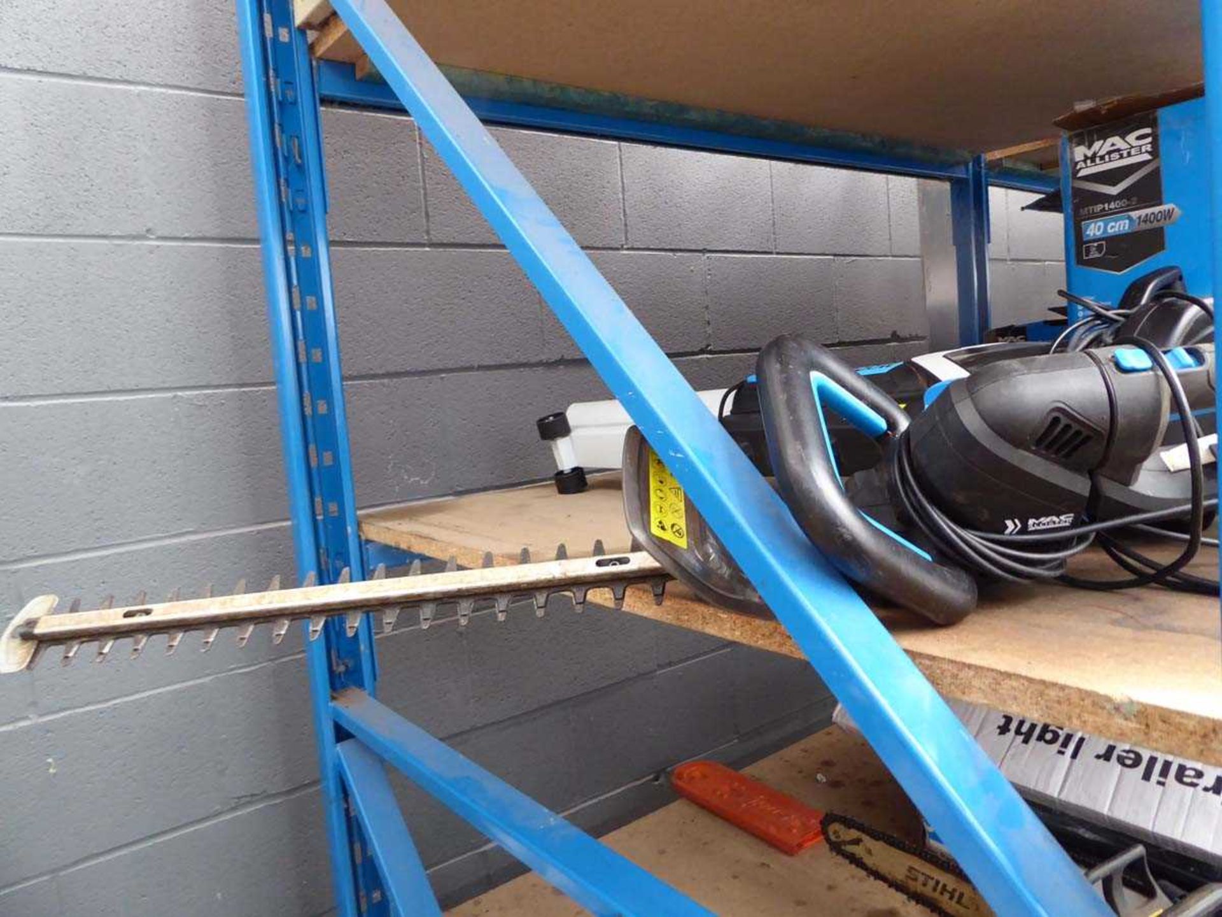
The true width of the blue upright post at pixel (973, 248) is 0.05 m.
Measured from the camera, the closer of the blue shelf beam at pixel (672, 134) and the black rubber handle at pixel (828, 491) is the black rubber handle.
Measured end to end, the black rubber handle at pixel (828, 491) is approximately 0.22 m.
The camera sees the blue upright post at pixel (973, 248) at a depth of 1.67 m.
